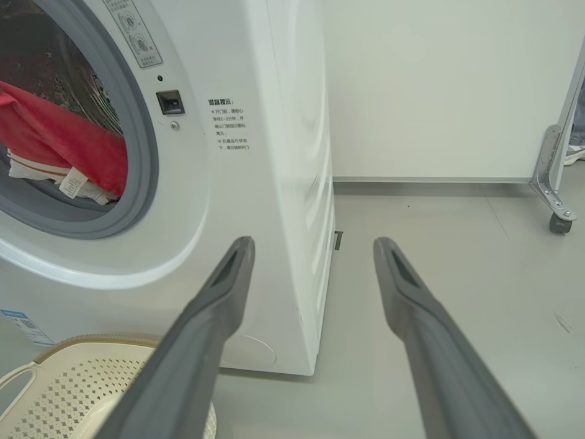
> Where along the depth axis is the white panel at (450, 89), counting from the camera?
29 inches.
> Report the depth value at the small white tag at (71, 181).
17 inches.
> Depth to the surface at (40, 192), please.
17 inches.
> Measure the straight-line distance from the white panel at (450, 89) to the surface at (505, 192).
16 inches.
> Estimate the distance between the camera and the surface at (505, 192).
36 inches.
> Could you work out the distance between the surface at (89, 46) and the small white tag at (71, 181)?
9 inches.
